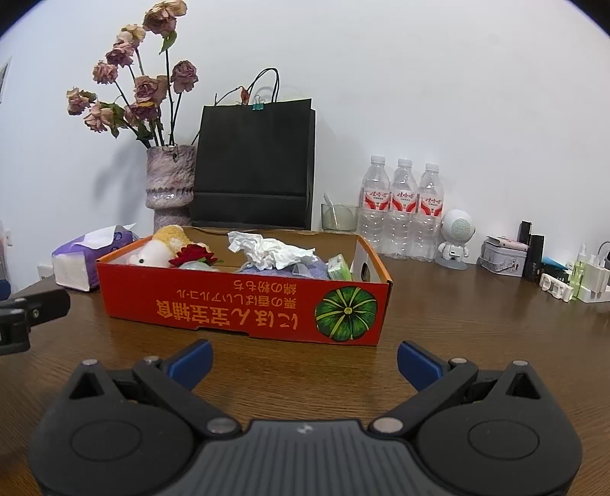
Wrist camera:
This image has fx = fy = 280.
**From the camera's point of view, is point [145, 112] more than 37 inches away? Format: JSON**
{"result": false}

**From the camera's point of view, is point [421, 173] more than 10 inches away? Format: JSON**
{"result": true}

**From the camera's point of view, is point [453, 258] more than 15 inches away? Format: JSON**
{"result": true}

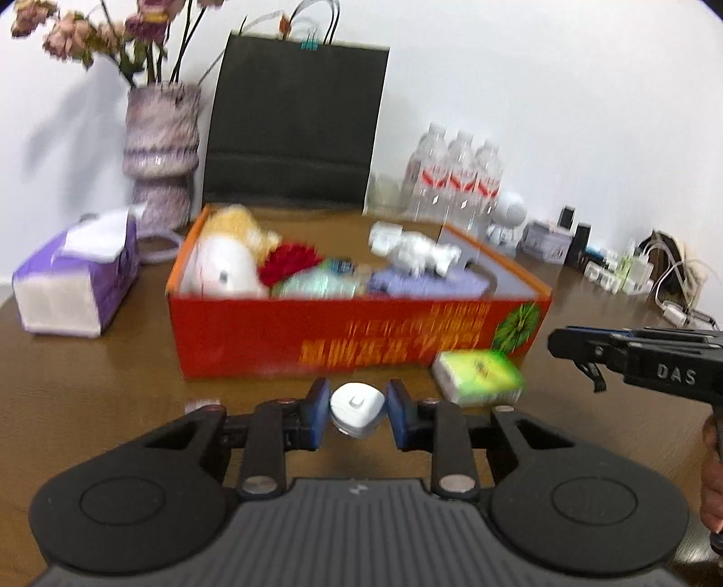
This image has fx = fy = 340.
**From the camera's point of view, is point [397, 21] more than 8 inches away? Format: JSON**
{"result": true}

**From the camera's point of view, is point [283, 179] more than 9 inches away? Format: JSON**
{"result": true}

**From the camera's point of view, is point [561, 196] more than 70 inches away? Format: JSON**
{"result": false}

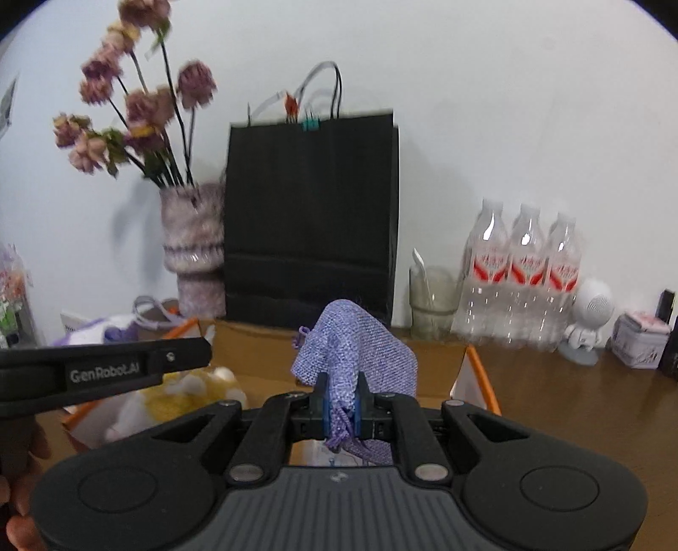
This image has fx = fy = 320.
**From the camera's point of view, is point [379, 182] more than 10 inches away? Format: JSON**
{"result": true}

**From the camera's point of view, is point [168, 115] more than 30 inches away? Format: JSON**
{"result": false}

**From the camera's point of view, is point [369, 300] more than 20 inches away? Format: JSON**
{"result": false}

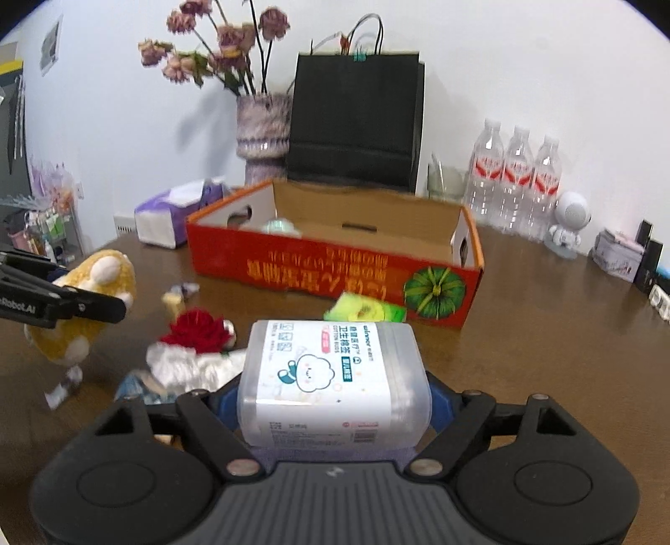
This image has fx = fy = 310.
**From the camera's point of view, is point [276, 149] more than 10 inches away? Format: JSON**
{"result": true}

**From the camera's point of view, is point [189, 228] more than 30 inches away? Format: JSON**
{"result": false}

**From the camera's point of view, is point [183, 419] more than 5.1 inches away? Format: JSON**
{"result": false}

